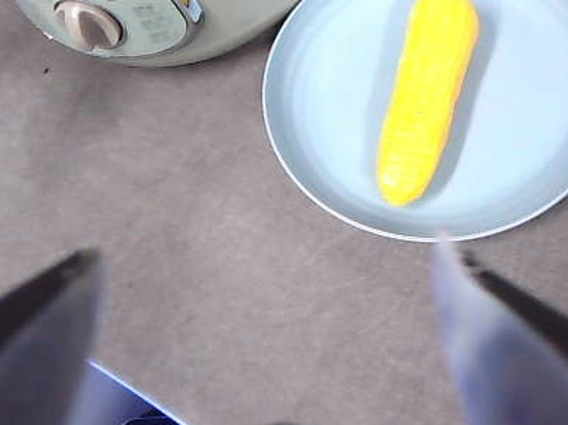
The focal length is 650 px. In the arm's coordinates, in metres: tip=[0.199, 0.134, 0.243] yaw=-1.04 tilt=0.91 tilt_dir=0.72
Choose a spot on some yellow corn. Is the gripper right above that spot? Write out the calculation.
Yellow corn: at (441, 33)
Where the gripper would land: (376, 406)
Offset right in the picture ≈ 0.056 m
Offset up in the picture ≈ 0.189 m
Picture right, in the arm's axes = (cos(yaw), sin(yaw)) = (cos(-1.04), sin(-1.04)) = (0.506, -0.862)
Picture up, in the arm's axes = (-sin(yaw), cos(yaw)) = (0.862, 0.506)
Move = offset right · picture right + offset up · picture up = 0.056 · (0.506, -0.862) + 0.189 · (0.862, 0.506) = (0.191, 0.047) m
New position = tip + move = (0.199, 0.134) + (0.191, 0.047) = (0.390, 0.181) m
Distance to move = √(0.191² + 0.047²) = 0.197 m
Lined up (within 0.02 m)? 0.197 ≥ 0.02, so no
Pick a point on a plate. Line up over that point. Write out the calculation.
Plate: at (538, 108)
Where the gripper would land: (376, 406)
Offset right in the picture ≈ 0.105 m
Offset up in the picture ≈ 0.154 m
Picture right, in the arm's axes = (cos(yaw), sin(yaw)) = (cos(-1.04), sin(-1.04)) = (0.506, -0.862)
Picture up, in the arm's axes = (-sin(yaw), cos(yaw)) = (0.862, 0.506)
Move = offset right · picture right + offset up · picture up = 0.105 · (0.506, -0.862) + 0.154 · (0.862, 0.506) = (0.186, -0.013) m
New position = tip + move = (0.199, 0.134) + (0.186, -0.013) = (0.385, 0.121) m
Distance to move = √(0.186² + (-0.013)²) = 0.186 m
Already lined up (within 0.02 m)? 0.186 ≥ 0.02, so no
